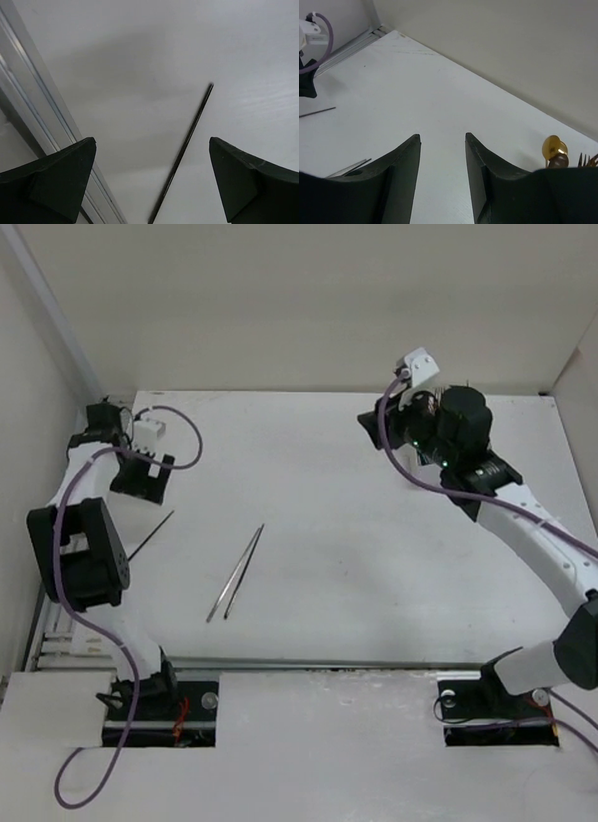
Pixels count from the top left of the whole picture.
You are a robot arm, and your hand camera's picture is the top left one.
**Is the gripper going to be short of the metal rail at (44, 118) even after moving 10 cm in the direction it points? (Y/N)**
N.

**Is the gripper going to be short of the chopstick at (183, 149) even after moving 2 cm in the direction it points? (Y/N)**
Y.

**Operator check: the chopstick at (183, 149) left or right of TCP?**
Right.

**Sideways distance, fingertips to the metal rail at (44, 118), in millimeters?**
Left by 139 mm.

